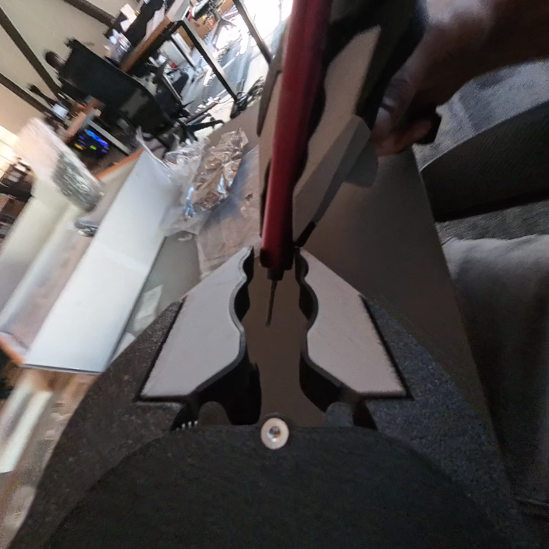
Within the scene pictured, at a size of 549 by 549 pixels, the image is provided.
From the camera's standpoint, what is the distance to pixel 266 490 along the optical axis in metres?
0.044

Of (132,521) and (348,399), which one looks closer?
(132,521)

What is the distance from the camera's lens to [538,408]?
202 millimetres

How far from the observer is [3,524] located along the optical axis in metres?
0.337

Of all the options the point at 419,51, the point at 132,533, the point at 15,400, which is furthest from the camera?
the point at 15,400

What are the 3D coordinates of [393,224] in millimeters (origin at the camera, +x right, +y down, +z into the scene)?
(96, -40, 198)

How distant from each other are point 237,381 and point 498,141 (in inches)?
11.43

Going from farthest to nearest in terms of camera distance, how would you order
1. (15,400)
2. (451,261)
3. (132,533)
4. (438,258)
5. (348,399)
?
(15,400)
(451,261)
(438,258)
(348,399)
(132,533)

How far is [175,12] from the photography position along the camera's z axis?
5.682 ft

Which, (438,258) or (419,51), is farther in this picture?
(438,258)

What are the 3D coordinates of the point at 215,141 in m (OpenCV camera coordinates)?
(-0.109, -0.251, 0.468)

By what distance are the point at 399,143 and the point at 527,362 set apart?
0.727 ft

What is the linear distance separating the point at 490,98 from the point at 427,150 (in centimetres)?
29.4

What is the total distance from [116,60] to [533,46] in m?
2.784

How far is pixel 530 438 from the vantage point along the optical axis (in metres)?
0.200

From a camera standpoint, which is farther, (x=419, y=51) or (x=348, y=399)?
(x=419, y=51)

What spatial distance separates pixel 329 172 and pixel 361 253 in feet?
0.331

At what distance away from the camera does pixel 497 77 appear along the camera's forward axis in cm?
99.0

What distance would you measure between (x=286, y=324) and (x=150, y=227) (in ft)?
0.984

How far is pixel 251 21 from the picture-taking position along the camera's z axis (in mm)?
1842

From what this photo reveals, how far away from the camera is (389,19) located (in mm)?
105

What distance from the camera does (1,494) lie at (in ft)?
1.229

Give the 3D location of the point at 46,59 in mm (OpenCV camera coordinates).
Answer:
(-3194, -3014, 3524)
